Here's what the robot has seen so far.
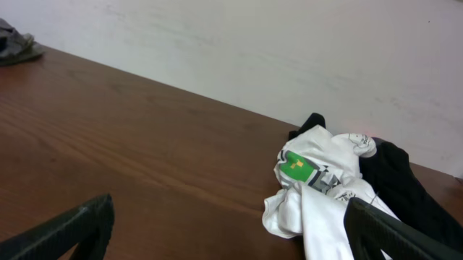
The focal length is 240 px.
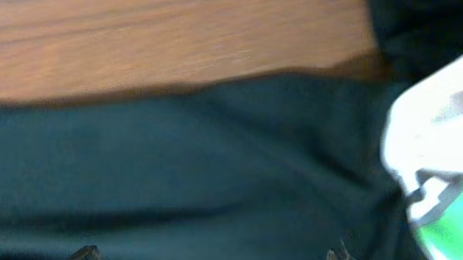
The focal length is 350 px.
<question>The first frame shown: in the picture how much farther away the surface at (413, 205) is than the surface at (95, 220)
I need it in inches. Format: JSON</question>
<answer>{"estimate_in": 12.4}</answer>
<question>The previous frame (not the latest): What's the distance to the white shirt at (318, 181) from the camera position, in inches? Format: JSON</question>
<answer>{"estimate_in": 13.8}</answer>
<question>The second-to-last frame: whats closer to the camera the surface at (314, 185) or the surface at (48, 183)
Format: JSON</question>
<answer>{"estimate": "surface at (48, 183)"}</answer>
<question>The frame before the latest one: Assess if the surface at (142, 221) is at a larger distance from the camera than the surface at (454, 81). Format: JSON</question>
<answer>{"estimate": false}</answer>
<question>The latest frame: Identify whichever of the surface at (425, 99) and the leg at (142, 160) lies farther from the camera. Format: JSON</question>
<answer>{"estimate": "leg at (142, 160)"}</answer>
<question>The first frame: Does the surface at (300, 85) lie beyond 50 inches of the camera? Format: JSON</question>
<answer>{"estimate": false}</answer>
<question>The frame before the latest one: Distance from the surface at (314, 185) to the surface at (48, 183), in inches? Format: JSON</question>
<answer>{"estimate_in": 14.0}</answer>
